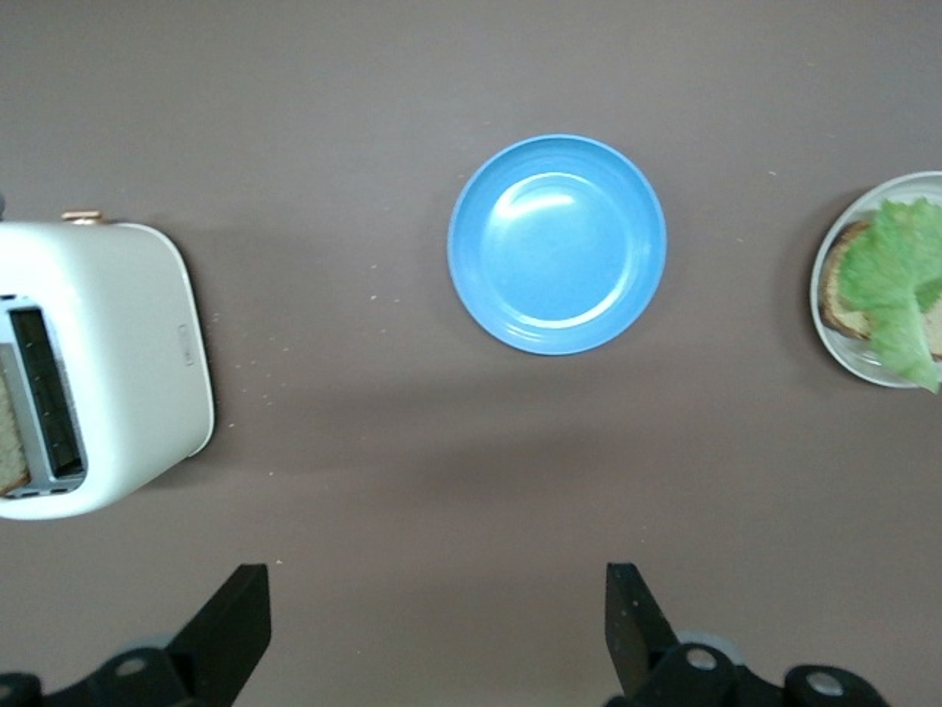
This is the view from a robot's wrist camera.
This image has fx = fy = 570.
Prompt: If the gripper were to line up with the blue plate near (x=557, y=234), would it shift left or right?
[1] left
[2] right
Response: [2]

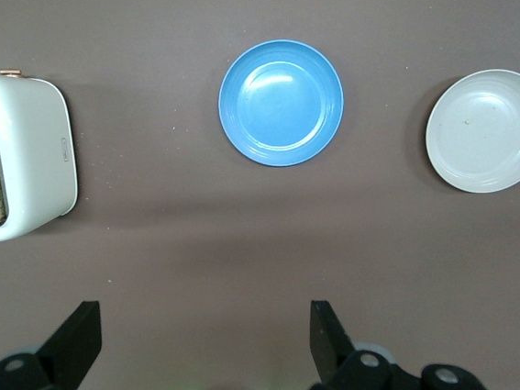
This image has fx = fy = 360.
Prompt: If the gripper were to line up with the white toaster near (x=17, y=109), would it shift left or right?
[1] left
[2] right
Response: [1]

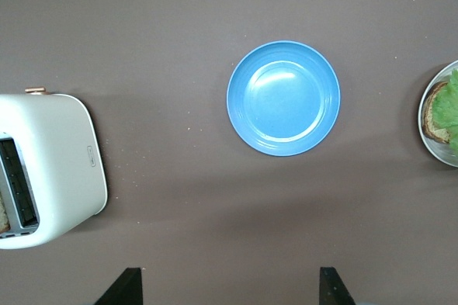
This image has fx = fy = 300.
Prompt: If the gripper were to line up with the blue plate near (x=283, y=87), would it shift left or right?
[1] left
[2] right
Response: [2]

